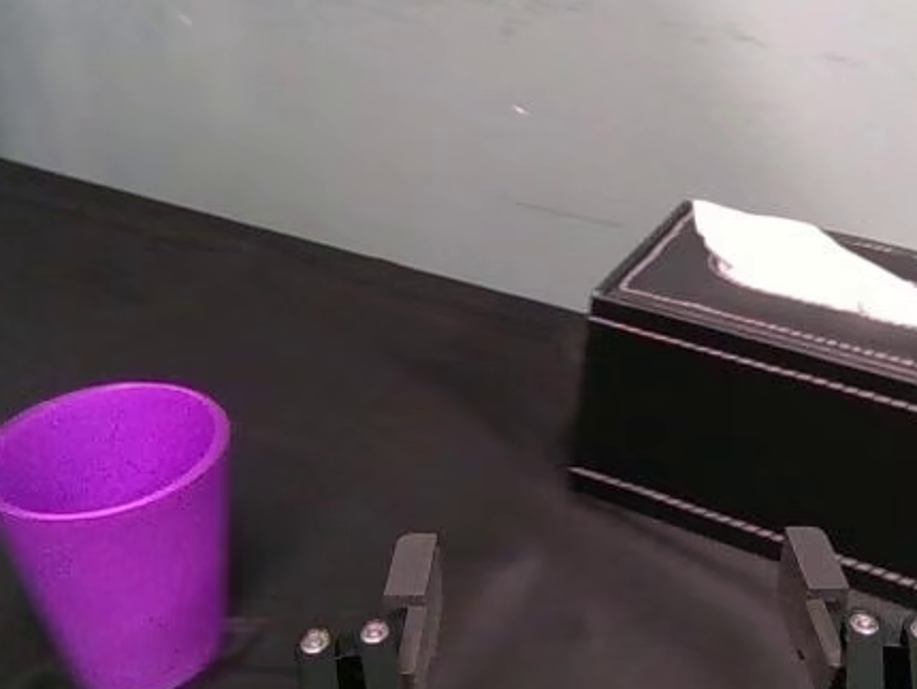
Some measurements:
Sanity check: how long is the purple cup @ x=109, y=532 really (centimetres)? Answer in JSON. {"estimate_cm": 10}
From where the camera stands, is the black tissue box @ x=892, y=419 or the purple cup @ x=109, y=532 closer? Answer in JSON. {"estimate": "purple cup"}
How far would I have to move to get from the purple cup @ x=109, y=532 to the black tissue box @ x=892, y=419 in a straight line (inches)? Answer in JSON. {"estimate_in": 10}
